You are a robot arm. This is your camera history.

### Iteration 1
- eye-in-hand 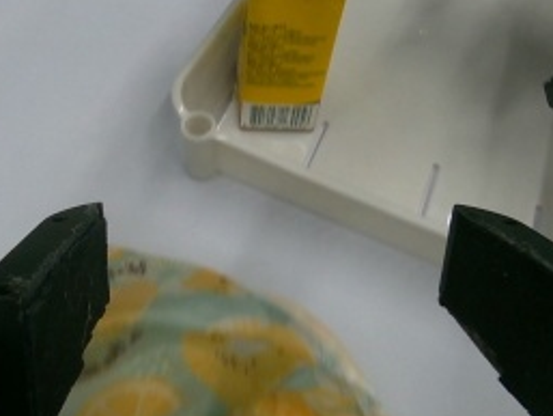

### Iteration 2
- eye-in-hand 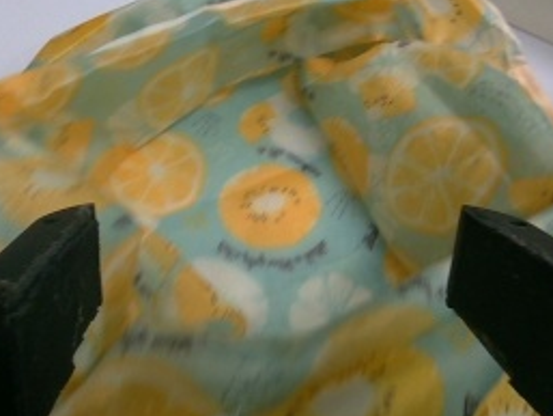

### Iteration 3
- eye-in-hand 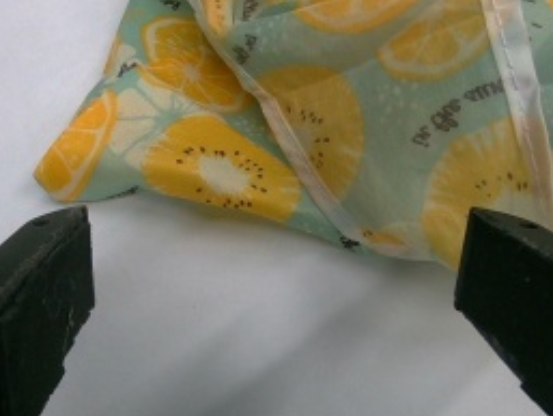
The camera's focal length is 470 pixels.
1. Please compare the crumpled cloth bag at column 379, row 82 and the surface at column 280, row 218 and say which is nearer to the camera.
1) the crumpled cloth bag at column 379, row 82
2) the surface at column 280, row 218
1) the crumpled cloth bag at column 379, row 82
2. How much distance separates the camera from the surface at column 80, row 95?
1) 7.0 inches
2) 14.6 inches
1) 7.0 inches
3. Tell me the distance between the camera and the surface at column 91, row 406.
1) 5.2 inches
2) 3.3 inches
1) 5.2 inches
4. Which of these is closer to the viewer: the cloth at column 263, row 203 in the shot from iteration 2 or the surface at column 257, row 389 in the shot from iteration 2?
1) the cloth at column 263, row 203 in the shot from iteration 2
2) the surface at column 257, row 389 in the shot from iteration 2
2) the surface at column 257, row 389 in the shot from iteration 2
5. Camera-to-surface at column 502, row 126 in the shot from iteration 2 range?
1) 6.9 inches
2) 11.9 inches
1) 6.9 inches
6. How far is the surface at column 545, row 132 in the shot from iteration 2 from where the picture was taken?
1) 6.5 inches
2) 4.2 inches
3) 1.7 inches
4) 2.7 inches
1) 6.5 inches
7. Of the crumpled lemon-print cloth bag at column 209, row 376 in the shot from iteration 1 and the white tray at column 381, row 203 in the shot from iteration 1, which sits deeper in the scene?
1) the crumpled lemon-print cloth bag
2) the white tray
2) the white tray
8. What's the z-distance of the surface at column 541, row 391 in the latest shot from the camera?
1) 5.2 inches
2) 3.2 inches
2) 3.2 inches
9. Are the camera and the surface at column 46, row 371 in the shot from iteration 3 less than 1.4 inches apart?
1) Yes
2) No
2) No
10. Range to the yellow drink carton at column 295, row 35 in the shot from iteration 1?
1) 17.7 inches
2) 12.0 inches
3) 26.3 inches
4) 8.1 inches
4) 8.1 inches
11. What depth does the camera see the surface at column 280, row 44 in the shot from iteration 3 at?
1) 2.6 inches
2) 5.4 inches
2) 5.4 inches
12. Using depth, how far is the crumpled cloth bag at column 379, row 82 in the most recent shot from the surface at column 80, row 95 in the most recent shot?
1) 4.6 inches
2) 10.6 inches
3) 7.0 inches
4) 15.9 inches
1) 4.6 inches
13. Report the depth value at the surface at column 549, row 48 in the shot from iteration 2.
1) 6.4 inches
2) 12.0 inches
2) 12.0 inches
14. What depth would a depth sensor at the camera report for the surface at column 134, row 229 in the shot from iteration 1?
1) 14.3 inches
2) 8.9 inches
2) 8.9 inches
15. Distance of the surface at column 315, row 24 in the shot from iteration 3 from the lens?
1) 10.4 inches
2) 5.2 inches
2) 5.2 inches
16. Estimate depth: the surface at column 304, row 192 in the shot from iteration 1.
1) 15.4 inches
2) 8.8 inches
2) 8.8 inches
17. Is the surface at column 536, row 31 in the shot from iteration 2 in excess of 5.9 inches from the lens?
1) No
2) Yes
2) Yes
